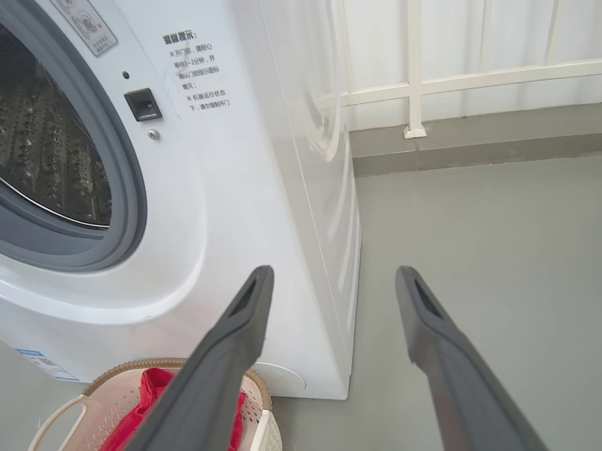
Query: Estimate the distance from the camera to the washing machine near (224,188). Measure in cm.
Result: 26.4 centimetres.
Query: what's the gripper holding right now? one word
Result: nothing
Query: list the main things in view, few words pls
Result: washing machine, laundry basket, red cloth, railing, floor
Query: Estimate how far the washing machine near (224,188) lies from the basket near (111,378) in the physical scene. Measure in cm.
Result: 40.3 centimetres.
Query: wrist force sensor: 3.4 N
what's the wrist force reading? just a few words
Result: 3.4 N
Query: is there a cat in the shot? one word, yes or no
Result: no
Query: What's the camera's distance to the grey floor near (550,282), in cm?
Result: 57.5 centimetres.
